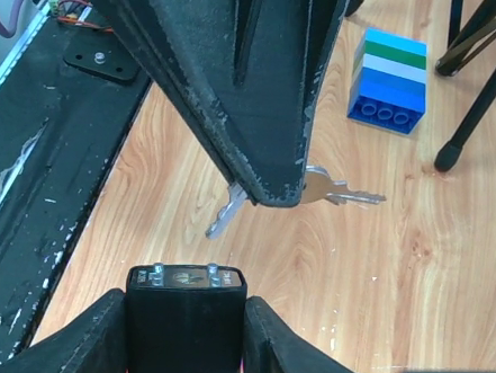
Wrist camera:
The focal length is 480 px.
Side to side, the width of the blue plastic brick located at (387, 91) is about 70mm.
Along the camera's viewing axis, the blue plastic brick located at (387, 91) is 452mm out.
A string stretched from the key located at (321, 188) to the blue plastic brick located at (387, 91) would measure 360mm.
